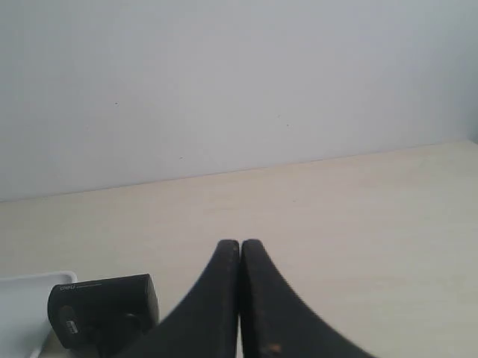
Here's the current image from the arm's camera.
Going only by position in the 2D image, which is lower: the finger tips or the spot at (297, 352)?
the spot at (297, 352)
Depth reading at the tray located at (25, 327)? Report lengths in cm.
39.6
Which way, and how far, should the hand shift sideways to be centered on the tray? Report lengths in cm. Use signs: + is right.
-22.6
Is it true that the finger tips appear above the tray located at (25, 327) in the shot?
yes
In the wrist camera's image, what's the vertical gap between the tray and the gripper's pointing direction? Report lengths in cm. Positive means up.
-22.8
